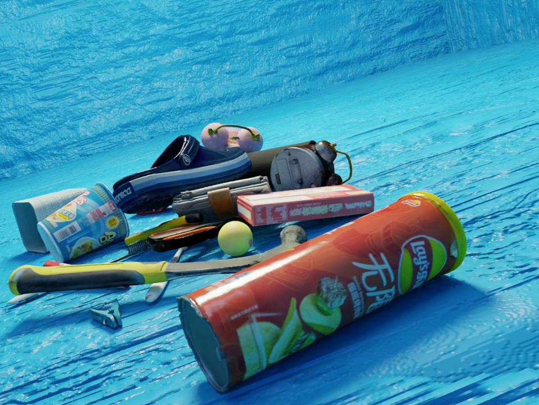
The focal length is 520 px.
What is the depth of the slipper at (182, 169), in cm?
76.0
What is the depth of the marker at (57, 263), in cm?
62.6
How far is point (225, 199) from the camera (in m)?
0.809
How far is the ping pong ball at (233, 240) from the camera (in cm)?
59.0
